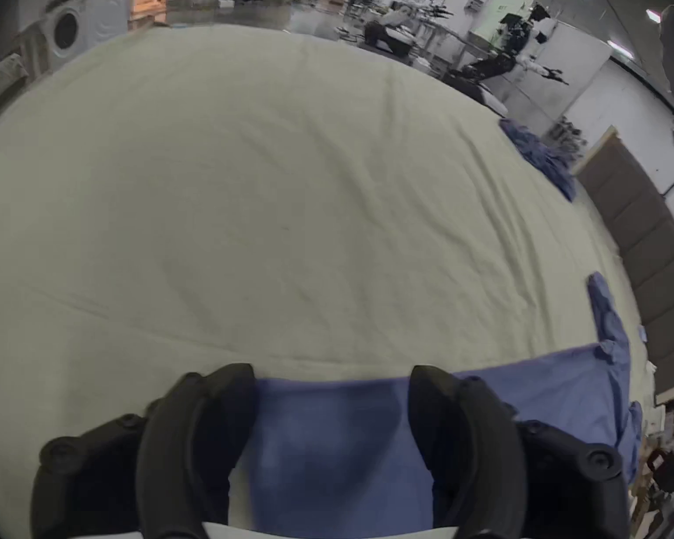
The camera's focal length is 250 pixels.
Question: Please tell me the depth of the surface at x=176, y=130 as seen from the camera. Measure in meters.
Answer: Maybe 0.151 m.

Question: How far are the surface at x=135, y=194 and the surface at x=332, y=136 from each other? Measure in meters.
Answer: Just about 0.164 m.

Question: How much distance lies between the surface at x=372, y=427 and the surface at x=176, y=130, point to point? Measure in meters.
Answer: ~0.239 m

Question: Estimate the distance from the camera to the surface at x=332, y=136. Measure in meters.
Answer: That's 0.200 m.

